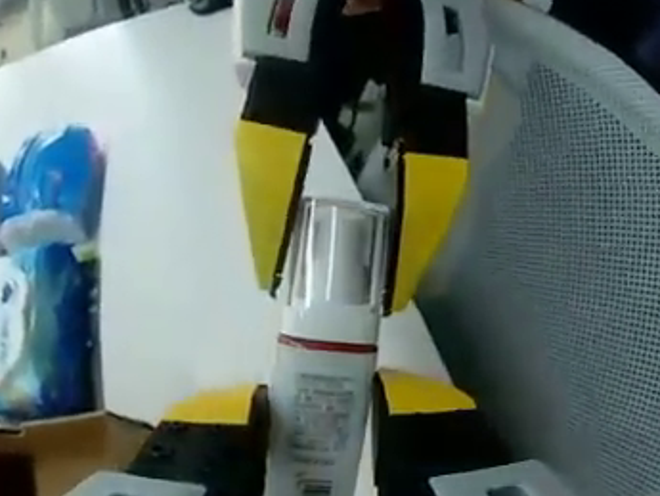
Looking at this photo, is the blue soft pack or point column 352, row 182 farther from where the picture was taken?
That's point column 352, row 182.
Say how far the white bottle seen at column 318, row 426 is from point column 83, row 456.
Just about 245 mm.
